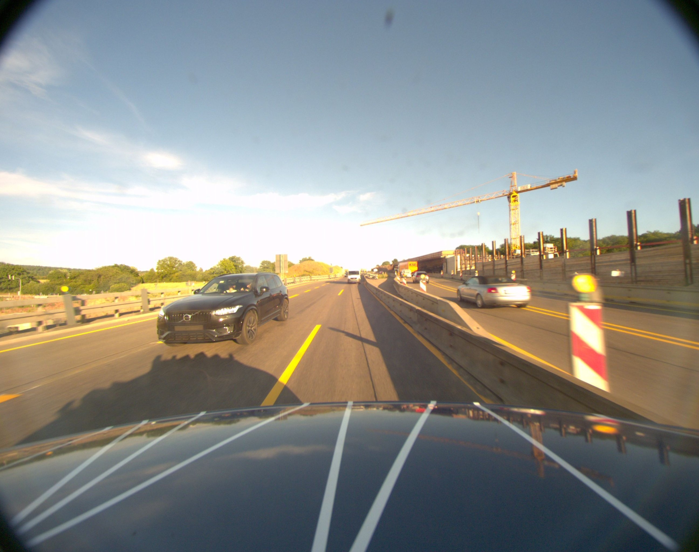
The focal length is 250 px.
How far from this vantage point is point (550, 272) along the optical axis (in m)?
27.6

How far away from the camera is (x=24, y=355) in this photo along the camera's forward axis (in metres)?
6.09

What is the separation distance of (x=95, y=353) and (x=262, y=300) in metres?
4.07

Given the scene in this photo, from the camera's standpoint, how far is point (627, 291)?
35.2 feet

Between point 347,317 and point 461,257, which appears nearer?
point 347,317

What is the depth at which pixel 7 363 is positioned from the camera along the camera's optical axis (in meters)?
5.50

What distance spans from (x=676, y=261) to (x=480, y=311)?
1837cm

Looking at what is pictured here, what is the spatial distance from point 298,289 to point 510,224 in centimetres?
7522

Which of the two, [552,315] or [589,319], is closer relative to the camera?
[589,319]

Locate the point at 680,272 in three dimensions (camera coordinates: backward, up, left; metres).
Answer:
(-16.76, 0.43, -22.49)

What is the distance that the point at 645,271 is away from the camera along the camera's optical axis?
733 inches

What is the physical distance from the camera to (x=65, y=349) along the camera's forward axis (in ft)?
21.5

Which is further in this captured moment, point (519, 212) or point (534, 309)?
point (519, 212)

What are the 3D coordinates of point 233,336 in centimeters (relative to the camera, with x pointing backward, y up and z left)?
(-530, -125, 254)

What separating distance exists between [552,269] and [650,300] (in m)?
20.5

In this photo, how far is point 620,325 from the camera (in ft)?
22.9

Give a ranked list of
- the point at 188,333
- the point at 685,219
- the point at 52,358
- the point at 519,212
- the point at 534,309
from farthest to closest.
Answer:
the point at 519,212 → the point at 685,219 → the point at 534,309 → the point at 52,358 → the point at 188,333

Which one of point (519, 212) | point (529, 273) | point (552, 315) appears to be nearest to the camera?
point (552, 315)

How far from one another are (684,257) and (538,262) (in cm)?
1279

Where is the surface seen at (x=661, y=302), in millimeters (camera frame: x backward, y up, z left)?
(-9373, -885, -11842)

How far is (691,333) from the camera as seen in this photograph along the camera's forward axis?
5.99m

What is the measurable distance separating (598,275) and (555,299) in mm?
21412

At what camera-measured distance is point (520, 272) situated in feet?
106
